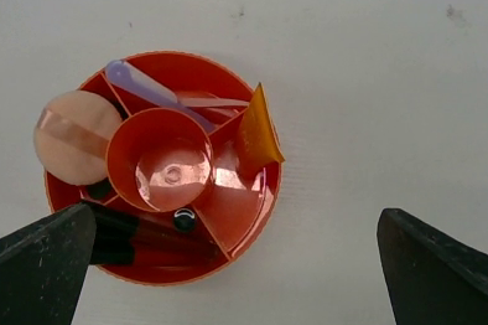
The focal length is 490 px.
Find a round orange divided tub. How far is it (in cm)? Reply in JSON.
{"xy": [257, 213], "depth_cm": 30.9}
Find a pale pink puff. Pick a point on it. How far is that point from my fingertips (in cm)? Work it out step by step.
Where the fingertips would meet: pixel (236, 215), depth ≈ 14.9 cm
Pale pink puff: pixel (69, 132), depth ≈ 29.1 cm
Ahead = object depth - fingertip depth = 29.1 - 14.9 = 14.2 cm
Right of the fingertips ≈ -10.5 cm
Down from the fingertips ≈ -3.4 cm
Distance = √(ahead² + right² + down²) = √(14.2² + (-10.5)² + (-3.4)²) = 18.0 cm
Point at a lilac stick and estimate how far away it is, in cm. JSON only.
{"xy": [150, 88], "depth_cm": 31.6}
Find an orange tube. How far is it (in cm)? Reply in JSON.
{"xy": [259, 128], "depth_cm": 27.2}
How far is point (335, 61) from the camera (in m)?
0.418
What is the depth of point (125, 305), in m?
0.377
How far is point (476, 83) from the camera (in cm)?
42.4
